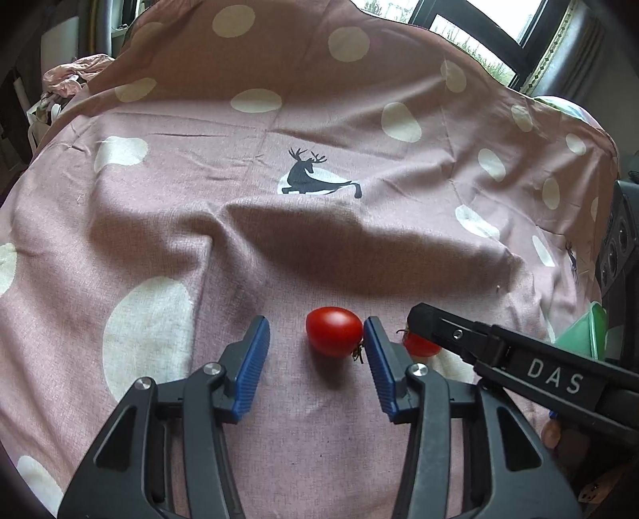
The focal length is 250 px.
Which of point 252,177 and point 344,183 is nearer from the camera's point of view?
point 252,177

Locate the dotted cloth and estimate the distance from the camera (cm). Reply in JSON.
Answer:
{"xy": [320, 248], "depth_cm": 14.6}

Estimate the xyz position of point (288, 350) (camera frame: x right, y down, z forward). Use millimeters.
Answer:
(-17, 48, 126)

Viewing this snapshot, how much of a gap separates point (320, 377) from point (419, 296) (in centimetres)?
9.1

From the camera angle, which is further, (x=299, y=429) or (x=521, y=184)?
(x=521, y=184)

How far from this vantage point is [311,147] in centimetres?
23.2

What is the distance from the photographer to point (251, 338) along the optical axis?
3.78 inches

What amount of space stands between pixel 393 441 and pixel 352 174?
219mm

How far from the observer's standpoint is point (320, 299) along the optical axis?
5.75 inches

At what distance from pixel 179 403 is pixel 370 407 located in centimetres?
10.1

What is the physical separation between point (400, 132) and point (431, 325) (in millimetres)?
264

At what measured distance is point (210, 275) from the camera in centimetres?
11.0

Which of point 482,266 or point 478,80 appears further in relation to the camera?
point 478,80

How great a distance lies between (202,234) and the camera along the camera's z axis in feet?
0.370

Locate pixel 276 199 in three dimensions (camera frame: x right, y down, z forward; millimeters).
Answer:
(-26, -36, 140)

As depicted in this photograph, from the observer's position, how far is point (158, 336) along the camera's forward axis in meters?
0.086

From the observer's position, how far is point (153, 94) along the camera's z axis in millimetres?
220

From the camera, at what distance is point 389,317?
0.154m
